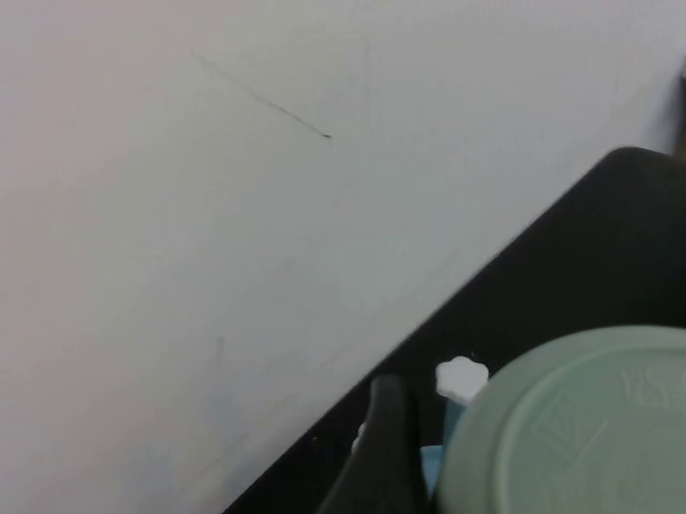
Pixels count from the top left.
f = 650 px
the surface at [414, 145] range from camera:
0.479 m.
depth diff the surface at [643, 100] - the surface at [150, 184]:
0.447 m.
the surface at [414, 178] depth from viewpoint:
0.495 m.
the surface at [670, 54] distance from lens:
0.782 m.
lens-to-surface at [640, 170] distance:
0.769 m.
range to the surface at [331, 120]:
0.406 m.
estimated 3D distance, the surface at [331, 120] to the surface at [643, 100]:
0.525 m.
